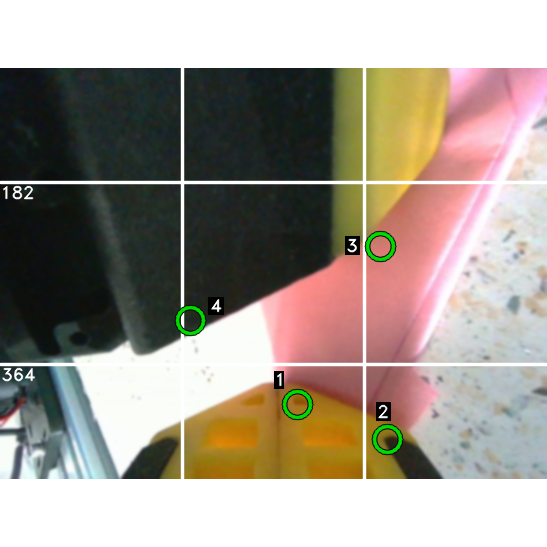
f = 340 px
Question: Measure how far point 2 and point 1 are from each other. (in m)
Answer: Around 0.022 m

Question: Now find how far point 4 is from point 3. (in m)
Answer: Around 0.049 m

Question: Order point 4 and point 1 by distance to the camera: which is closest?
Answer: Point 4

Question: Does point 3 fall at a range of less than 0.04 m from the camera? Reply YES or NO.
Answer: NO

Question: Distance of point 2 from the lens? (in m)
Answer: Around 0.062 m

